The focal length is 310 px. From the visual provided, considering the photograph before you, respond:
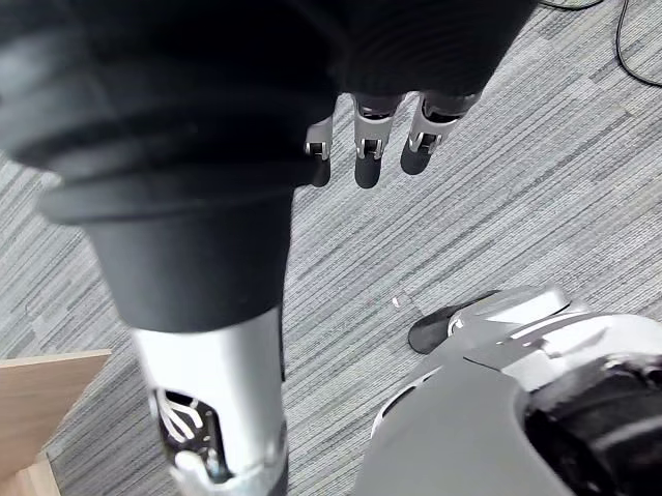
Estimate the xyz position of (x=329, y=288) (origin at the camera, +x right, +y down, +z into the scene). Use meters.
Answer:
(-0.003, 0.085, 0.652)

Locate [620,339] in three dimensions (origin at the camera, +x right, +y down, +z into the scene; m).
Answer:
(0.120, 0.038, 0.130)

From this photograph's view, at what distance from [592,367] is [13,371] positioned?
86.1cm

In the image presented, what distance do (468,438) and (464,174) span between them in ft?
1.91

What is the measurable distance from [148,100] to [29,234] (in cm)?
136.5

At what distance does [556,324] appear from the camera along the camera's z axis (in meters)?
0.16

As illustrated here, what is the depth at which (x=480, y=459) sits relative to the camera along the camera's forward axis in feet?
0.30

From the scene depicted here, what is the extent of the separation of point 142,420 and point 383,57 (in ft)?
3.15

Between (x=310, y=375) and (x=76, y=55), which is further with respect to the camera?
(x=310, y=375)

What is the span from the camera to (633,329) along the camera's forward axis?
0.13 m

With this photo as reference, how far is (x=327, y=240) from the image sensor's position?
0.67m

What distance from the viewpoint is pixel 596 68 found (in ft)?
1.87

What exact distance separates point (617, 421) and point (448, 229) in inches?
20.67

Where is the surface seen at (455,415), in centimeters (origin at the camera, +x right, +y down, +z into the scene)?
(4.5, 6.1, 11.2)

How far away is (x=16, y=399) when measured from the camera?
606 mm

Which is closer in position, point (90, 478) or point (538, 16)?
point (538, 16)

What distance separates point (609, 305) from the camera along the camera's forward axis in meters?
0.52

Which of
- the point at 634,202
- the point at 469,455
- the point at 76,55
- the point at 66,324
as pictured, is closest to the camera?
the point at 76,55

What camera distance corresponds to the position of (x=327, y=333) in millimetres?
641

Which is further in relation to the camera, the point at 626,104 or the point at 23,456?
the point at 23,456

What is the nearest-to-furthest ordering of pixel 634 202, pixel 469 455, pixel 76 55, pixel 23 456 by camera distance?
pixel 76 55
pixel 469 455
pixel 634 202
pixel 23 456

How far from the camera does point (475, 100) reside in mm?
125

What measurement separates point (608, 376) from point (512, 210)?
1.717 ft
